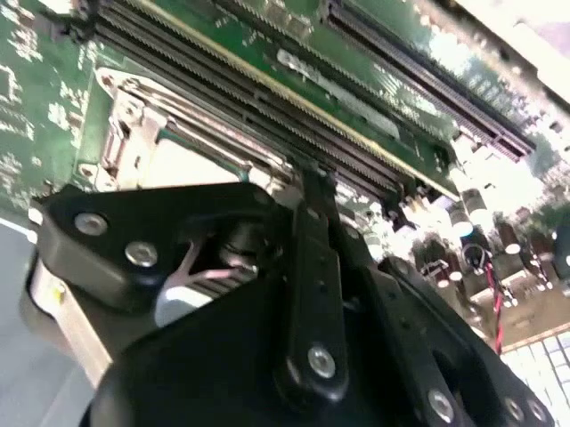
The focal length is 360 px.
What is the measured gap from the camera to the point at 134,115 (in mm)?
142

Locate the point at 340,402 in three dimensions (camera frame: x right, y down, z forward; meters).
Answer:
(0.010, 0.035, 0.064)

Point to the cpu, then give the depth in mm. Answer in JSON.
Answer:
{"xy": [191, 165], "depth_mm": 153}

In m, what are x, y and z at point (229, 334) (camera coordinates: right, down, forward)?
(-0.010, 0.023, 0.067)

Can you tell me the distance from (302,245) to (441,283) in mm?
114

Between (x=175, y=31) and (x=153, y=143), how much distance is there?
0.05 m

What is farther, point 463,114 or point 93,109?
point 93,109

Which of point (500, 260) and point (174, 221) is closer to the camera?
point (174, 221)

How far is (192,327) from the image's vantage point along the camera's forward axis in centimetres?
6.5

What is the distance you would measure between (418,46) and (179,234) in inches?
3.79

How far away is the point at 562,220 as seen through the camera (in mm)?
155

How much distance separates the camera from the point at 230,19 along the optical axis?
10.7 cm

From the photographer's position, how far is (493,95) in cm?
12.3

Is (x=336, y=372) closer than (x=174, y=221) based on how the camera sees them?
Yes

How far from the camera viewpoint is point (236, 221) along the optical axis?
0.10 m

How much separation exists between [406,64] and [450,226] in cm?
8.7

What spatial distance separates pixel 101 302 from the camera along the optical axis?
0.231 feet

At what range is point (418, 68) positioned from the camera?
0.363 ft
